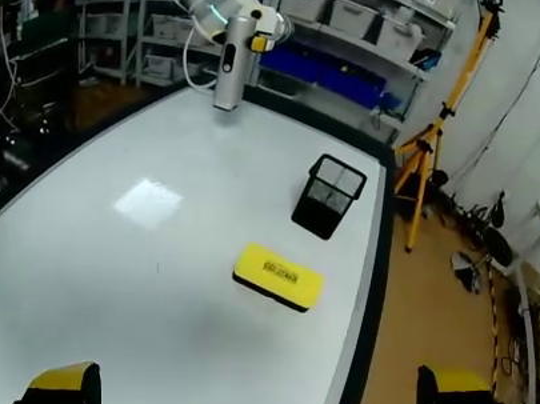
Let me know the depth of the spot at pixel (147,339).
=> 26.1 cm.
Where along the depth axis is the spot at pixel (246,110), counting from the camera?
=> 70.3 cm or so.
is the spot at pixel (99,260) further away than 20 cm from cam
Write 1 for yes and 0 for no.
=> 1
